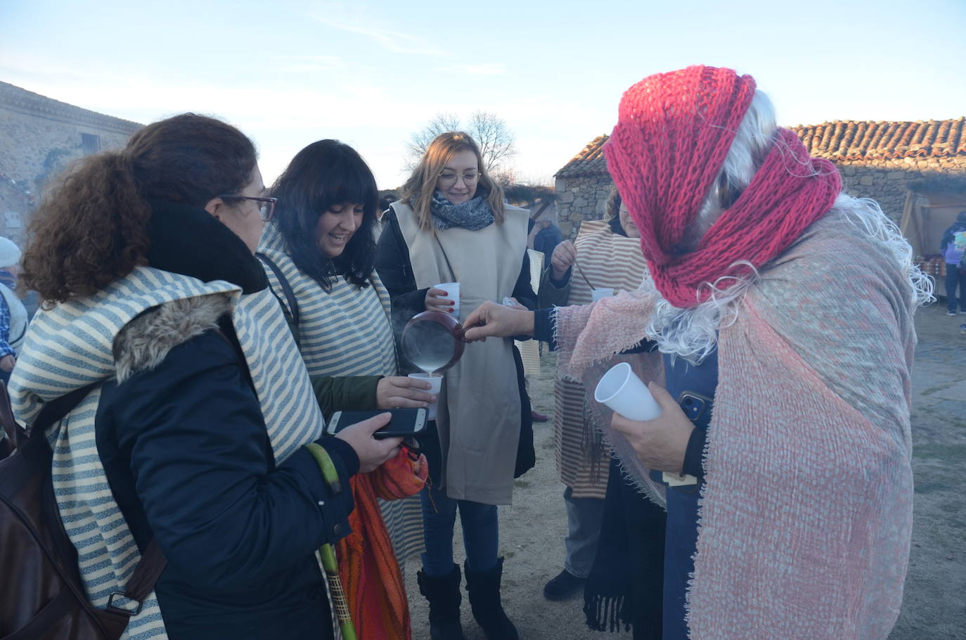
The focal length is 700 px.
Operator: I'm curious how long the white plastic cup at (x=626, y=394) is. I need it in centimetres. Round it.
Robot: 10 centimetres
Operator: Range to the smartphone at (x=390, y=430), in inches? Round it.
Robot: 43 inches
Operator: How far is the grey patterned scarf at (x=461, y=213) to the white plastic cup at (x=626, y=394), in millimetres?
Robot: 967 millimetres
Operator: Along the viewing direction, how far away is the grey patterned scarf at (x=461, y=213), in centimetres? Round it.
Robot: 186 centimetres
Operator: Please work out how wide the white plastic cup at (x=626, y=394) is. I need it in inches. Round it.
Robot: 2 inches
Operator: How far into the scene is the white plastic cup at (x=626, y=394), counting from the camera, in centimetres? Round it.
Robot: 102 centimetres
